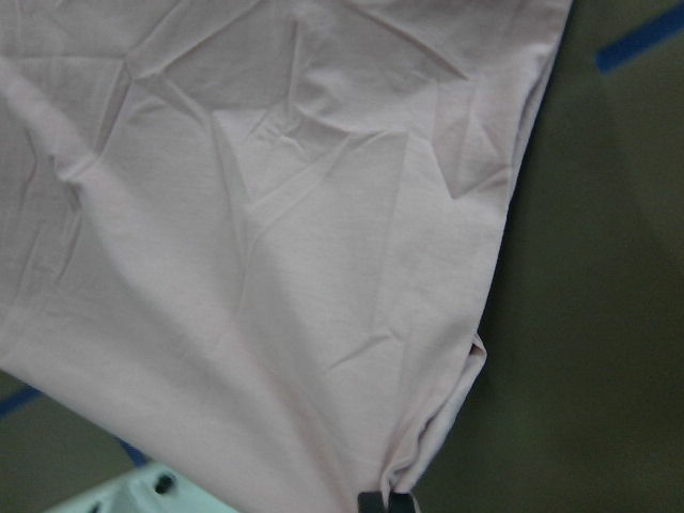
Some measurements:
Which is nearer to us in this shot, point (627, 313) or point (19, 170)?
Answer: Point (627, 313).
Looking at this photo, what's the depth of point (540, 302)? Round it.
Answer: 24 cm.
Estimate the camera's range to point (500, 93). Round it.
Answer: 22 cm.
Please compare point (37, 333) and point (385, 415) and say which is nearer to the camera.
Answer: Point (385, 415).
Is the gap between the camera and point (405, 326) smaller than 50 cm?
Answer: Yes.
From point (19, 170), how far is point (540, 302)? Round it.
Answer: 30 cm.
